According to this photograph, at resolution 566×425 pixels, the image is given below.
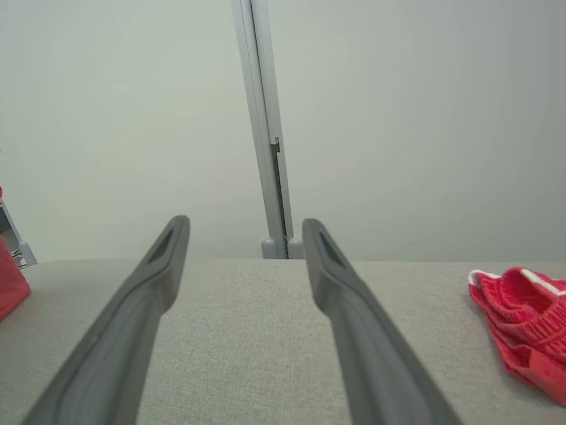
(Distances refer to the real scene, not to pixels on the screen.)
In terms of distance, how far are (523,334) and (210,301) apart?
0.961 feet

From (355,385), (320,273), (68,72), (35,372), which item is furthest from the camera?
(68,72)

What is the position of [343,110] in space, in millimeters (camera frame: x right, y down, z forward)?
(120, -207, 598)

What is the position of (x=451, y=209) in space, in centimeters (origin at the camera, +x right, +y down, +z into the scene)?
(34.8, -0.7, 63.8)

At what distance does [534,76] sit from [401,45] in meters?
0.227

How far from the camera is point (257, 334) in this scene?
0.955 feet

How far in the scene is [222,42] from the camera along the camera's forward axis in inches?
23.09

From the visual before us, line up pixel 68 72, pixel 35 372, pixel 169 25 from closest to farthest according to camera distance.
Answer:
pixel 35 372, pixel 169 25, pixel 68 72

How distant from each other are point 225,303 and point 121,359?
0.302 meters

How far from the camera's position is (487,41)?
1.676 feet

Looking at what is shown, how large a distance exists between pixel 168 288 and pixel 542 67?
2.260ft

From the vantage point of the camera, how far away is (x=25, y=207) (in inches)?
35.49

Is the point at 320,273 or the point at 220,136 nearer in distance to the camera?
the point at 320,273

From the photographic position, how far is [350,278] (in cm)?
8.2

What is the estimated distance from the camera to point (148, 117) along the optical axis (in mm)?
681

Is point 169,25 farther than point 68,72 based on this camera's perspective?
No

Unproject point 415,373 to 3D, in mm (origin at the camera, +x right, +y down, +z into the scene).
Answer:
(26, 32, 60)

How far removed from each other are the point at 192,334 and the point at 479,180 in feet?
1.972

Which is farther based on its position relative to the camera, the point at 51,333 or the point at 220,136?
the point at 220,136

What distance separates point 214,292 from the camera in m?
0.369

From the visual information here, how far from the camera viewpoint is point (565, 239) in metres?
0.616

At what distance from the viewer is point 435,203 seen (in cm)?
63.9

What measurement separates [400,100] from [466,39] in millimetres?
135
